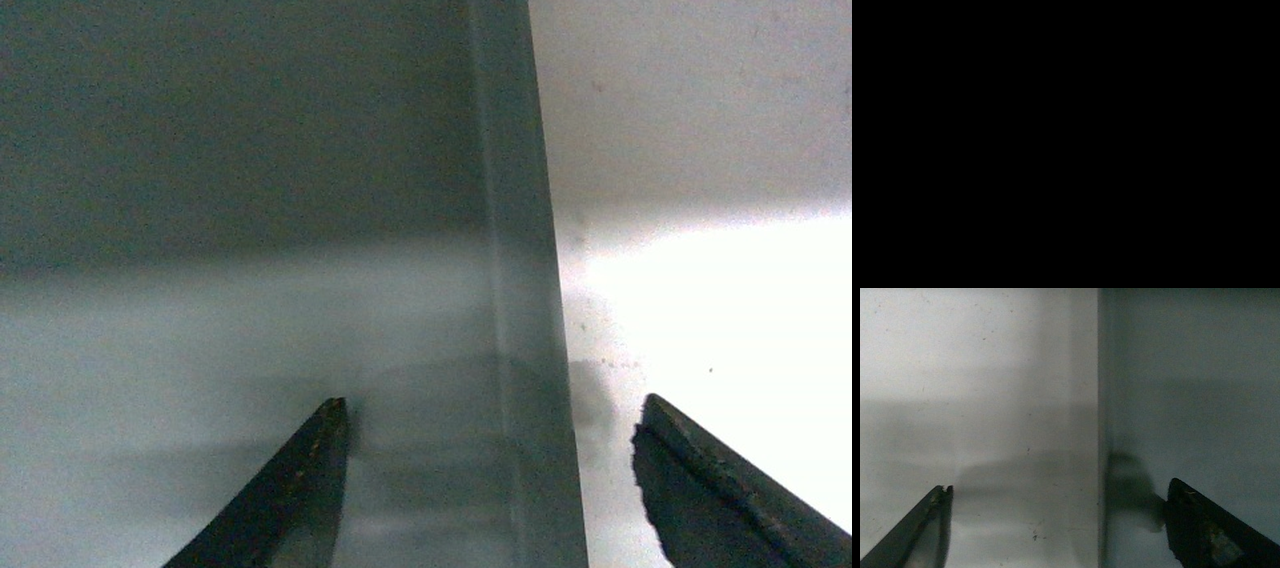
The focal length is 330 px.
- fingertips to the tray near [1189, 382] (cm): 5.9
